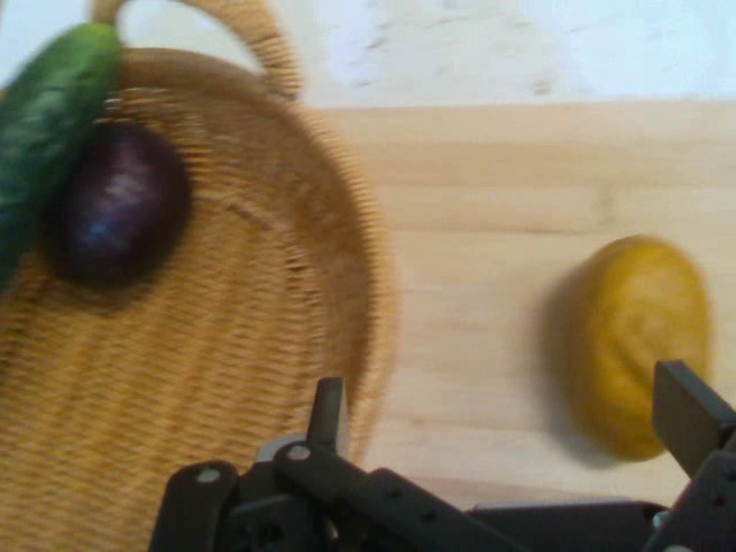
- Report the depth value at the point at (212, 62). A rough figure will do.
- 31 cm
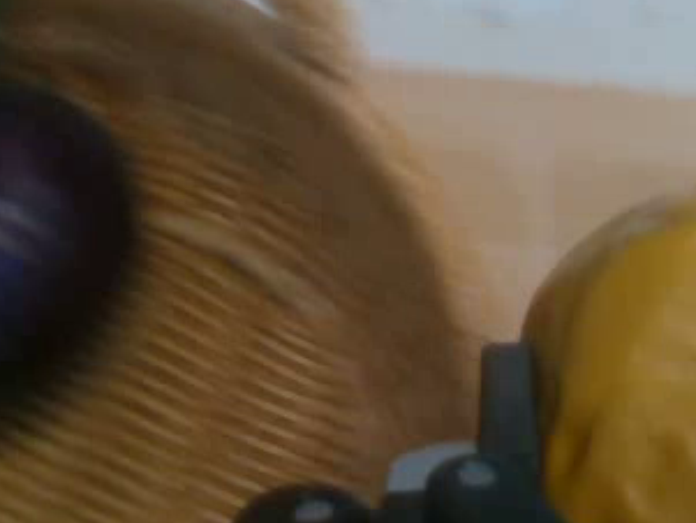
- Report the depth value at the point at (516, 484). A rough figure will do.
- 13 cm
